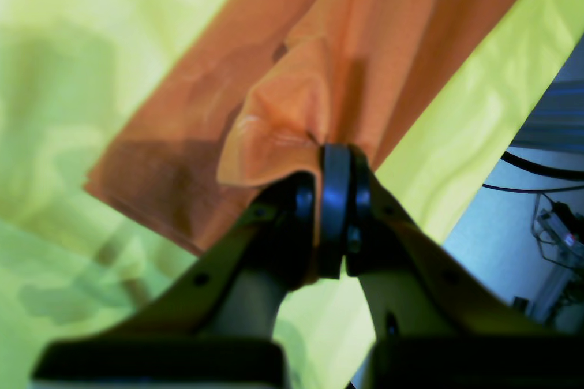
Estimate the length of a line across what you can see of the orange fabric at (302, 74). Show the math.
Real span ≈ 12.4 cm
Opposite edges: (223, 9), (392, 148)
Span in the image = √((392 - 223)² + (148 - 9)²) = 219 px
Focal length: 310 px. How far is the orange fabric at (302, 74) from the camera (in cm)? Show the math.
Distance from the camera = focal length × real span / span in the image = 310 × 12.4 / 219 = 17.6 cm
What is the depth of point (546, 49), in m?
0.242
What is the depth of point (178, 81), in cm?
15.3
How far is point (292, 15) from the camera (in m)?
0.165
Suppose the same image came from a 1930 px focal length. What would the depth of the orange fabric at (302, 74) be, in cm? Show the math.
Distance from the camera = focal length × real span / span in the image = 1930 × 12.4 / 219 = 109.3 cm
